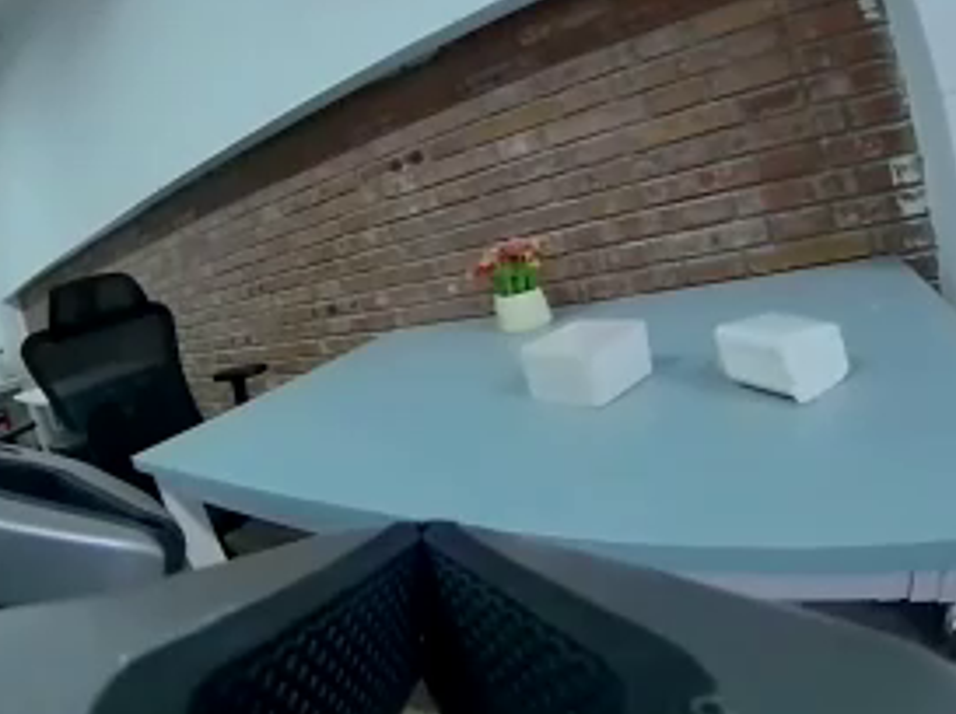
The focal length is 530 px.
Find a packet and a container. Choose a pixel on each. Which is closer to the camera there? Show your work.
Packet: pixel (782, 355), depth ≈ 44.4 cm
Container: pixel (583, 362), depth ≈ 58.5 cm
Depths: 44.4 < 58.5
Closer: packet
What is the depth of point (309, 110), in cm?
139.4
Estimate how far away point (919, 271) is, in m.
0.759
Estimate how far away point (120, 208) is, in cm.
205.4
